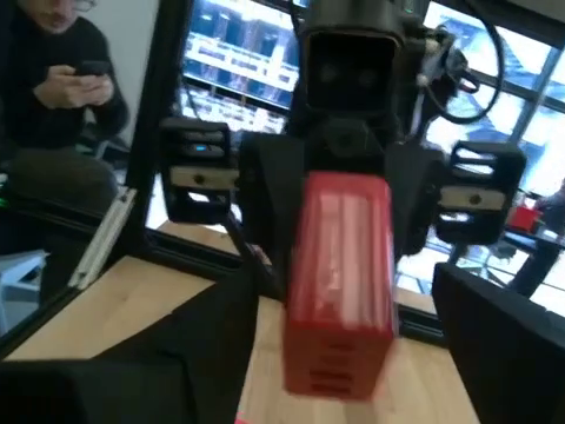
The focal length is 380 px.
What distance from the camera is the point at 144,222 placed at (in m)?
0.601

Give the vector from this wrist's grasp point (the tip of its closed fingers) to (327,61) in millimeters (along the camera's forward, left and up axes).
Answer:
(78, -2, 92)

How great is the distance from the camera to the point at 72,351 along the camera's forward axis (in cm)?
41.6

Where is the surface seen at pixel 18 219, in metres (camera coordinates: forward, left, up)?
(0.625, 0.406, -0.012)

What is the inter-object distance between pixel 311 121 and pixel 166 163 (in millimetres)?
78

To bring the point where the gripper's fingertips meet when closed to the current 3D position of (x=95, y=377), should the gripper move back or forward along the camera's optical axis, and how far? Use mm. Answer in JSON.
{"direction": "back", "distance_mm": 68}

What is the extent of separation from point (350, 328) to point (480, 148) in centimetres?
13.4

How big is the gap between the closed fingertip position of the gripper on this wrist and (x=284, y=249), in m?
0.041

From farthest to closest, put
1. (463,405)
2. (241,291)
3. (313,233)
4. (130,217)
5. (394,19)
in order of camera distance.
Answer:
(130,217)
(463,405)
(394,19)
(313,233)
(241,291)

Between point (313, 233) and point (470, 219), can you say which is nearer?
point (313, 233)

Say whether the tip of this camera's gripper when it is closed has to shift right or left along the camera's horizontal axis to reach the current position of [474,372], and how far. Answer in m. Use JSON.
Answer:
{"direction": "right", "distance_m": 0.022}

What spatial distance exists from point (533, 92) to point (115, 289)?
3592 millimetres

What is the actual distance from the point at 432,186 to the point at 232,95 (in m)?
3.278

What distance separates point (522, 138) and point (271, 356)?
3.511m

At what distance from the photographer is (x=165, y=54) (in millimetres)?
517

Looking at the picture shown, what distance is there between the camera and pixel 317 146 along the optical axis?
7.67 inches

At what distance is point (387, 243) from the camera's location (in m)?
0.110

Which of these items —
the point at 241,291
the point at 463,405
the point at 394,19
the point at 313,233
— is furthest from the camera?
the point at 463,405

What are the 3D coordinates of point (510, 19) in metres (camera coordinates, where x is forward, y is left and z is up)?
(2.862, -1.823, 1.543)

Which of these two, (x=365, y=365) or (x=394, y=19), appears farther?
(x=394, y=19)

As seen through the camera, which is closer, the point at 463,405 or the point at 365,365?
the point at 365,365

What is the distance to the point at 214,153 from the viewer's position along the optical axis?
0.675 feet

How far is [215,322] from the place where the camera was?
0.072 metres

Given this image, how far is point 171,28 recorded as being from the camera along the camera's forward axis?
507 millimetres

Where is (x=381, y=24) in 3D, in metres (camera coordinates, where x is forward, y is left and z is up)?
(0.176, -0.047, 0.089)

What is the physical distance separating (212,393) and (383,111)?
168mm

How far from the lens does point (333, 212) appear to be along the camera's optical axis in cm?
11.6
